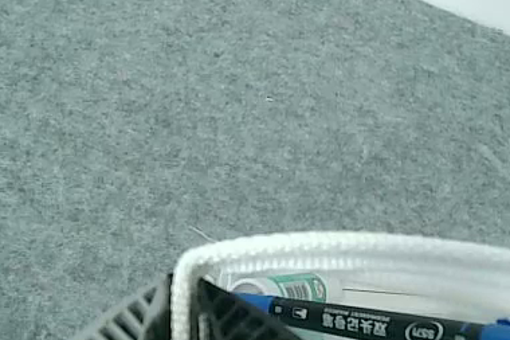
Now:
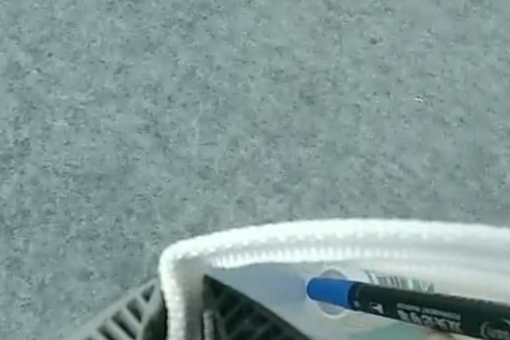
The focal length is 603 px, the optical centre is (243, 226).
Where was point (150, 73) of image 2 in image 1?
[4, 132]
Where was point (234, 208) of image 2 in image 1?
[110, 242]
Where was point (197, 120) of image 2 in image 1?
[59, 166]
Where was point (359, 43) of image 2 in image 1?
[203, 60]
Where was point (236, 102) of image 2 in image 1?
[95, 141]
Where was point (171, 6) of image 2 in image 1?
[12, 64]
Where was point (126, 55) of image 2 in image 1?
out of view
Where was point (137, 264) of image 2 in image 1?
[23, 318]
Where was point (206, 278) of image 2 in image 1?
moved
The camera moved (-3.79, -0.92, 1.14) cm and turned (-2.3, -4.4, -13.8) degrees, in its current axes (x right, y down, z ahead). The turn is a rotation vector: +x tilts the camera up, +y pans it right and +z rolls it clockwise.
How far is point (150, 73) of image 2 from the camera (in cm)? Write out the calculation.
Same point in image 1: (4, 132)
Lens distortion: small
Corrected for the turn = (4, 132) rotated by (2.3, 4.4, 13.8) degrees = (85, 62)
Disparity in x = 85 - 150 = -65 px
Pixels from centre = 85 - 243 = -158 px
Depth = (focal length · move right - pixels from centre · move ahead) / disparity = (603 · (-3.79) - (-158) · 1.14) / (-65) = (-2285.37 - (-180.12)) / (-65) = -2105.25 / (-65) = 32.4 cm
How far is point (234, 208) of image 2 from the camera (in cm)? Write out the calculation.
Same point in image 1: (110, 242)
Lens distortion: small
Corrected for the turn = (110, 242) rotated by (2.3, 4.4, 13.8) degrees = (160, 192)
Disparity in x = 160 - 234 = -74 px
Pixels from centre = 160 - 243 = -83 px
Depth = (focal length · move right - pixels from centre · move ahead) / disparity = (603 · (-3.79) - (-83) · 1.14) / (-74) = (-2285.37 - (-94.62)) / (-74) = -2190.75 / (-74) = 29.6 cm
